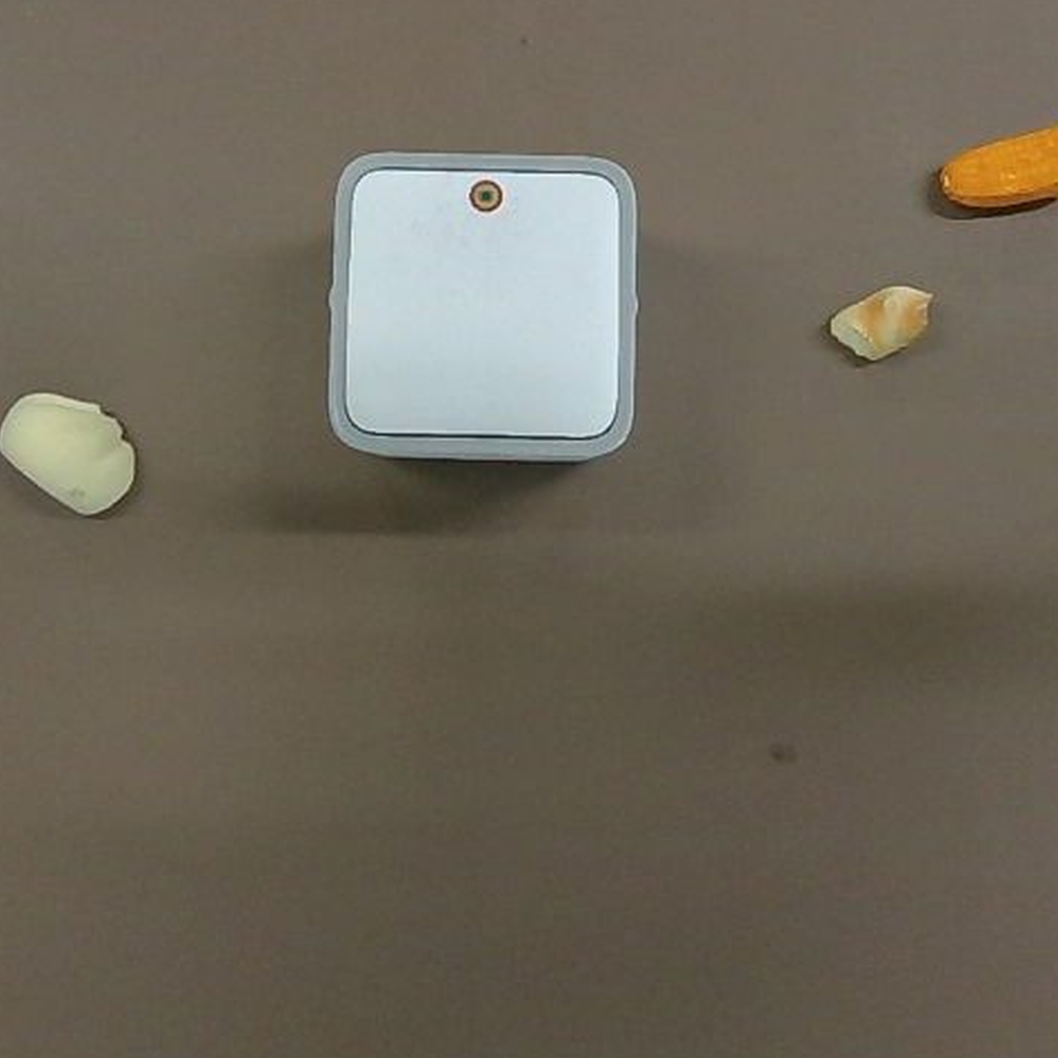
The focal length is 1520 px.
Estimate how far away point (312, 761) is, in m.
0.850
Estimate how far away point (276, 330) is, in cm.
88.2
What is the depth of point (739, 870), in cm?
84.5
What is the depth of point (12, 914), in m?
0.829
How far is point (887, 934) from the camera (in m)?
0.839
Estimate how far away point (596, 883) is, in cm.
84.2
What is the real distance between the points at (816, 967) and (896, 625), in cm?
19.1
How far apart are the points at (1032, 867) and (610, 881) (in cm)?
23.5
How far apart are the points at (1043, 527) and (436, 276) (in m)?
0.382
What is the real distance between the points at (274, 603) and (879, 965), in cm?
38.8
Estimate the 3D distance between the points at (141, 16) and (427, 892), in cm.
52.9
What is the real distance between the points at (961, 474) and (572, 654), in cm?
24.4
